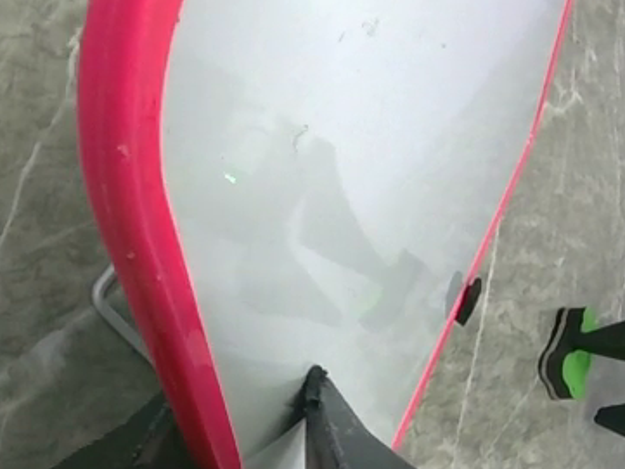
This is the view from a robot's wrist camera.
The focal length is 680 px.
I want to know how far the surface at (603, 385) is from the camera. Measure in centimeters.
I'd say 56.8 cm.
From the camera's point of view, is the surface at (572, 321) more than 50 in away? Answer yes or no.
no
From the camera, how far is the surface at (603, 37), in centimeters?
That's 68.1 cm.
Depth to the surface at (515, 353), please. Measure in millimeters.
The surface at (515, 353) sits about 467 mm away.
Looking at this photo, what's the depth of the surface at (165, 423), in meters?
Approximately 0.108 m.
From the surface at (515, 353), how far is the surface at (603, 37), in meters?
About 0.370 m, straight-line.
